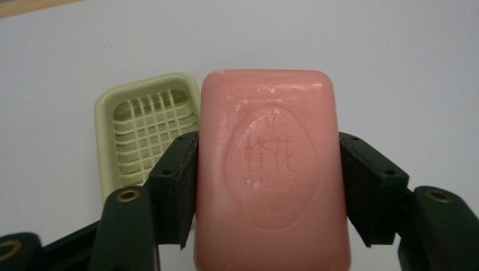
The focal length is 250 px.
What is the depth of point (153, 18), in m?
0.286
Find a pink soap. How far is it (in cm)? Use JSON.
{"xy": [271, 225], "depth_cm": 7.6}
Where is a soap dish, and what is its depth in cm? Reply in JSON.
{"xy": [147, 110], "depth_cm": 21.3}
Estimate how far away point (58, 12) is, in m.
0.288
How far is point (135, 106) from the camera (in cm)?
21.3
